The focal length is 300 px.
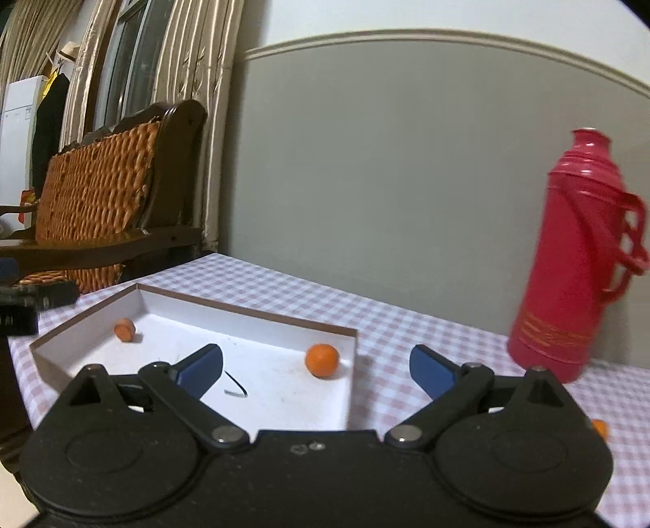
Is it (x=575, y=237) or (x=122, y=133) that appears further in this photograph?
(x=122, y=133)

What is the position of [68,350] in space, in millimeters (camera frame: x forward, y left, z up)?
(258, 293, -90)

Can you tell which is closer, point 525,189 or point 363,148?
point 525,189

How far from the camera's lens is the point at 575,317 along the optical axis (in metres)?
0.297

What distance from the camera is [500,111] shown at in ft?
1.351

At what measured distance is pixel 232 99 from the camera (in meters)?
0.696

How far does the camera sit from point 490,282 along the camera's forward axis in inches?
19.40

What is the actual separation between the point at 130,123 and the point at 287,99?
57.3cm

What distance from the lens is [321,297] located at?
561mm

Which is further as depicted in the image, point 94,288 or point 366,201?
point 94,288

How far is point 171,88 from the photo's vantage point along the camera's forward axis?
2.245 ft

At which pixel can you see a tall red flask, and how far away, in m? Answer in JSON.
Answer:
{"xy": [569, 260], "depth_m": 0.298}

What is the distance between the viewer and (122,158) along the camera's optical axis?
688 millimetres

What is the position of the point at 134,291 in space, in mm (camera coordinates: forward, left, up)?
(386, 268, -26)

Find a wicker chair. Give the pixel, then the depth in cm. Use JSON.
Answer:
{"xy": [98, 203], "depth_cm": 73.6}

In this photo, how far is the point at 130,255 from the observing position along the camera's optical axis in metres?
0.551

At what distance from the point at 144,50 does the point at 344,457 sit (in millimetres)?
1833

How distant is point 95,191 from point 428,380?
41.77 inches

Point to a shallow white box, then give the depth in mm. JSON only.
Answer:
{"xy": [260, 321], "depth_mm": 374}

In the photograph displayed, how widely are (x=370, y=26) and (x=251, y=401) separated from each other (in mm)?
736
